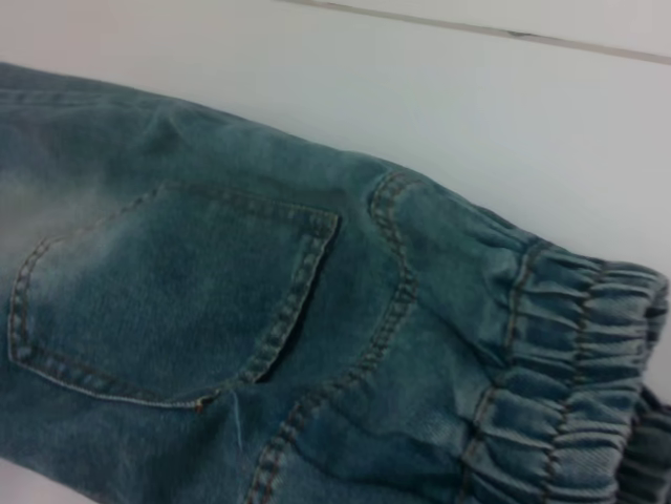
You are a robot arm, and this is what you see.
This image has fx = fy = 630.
Input: How far into the scene is the surface at (429, 146), counting from the camera? Measure in centimetres. Use a full sentence.
Output: Seen from the camera, the surface at (429, 146) lies at a depth of 31 centimeters.
Input: How far into the scene is the surface at (25, 476), counting from the camera? Measure in centimetres. Use a full sentence.
Output: Seen from the camera, the surface at (25, 476) lies at a depth of 28 centimeters.
Input: How far into the scene is the surface at (68, 60), counting from the camera? Measure in centimetres. Use a full sentence.
Output: Seen from the camera, the surface at (68, 60) lies at a depth of 43 centimeters.
Input: How far into the scene is the surface at (350, 138), counting from the camera? Measure in centimetres. Use a full sentence.
Output: Seen from the camera, the surface at (350, 138) lies at a depth of 33 centimeters.
Input: How far into the scene is the surface at (528, 230), counting from the camera? Measure in centimetres. Use a full sentence.
Output: Seen from the camera, the surface at (528, 230) lies at a depth of 28 centimeters.
Input: How far into the scene is the surface at (263, 37), counting from the camera? Measure in centimetres. Use a full sentence.
Output: Seen from the camera, the surface at (263, 37) lies at a depth of 39 centimeters.
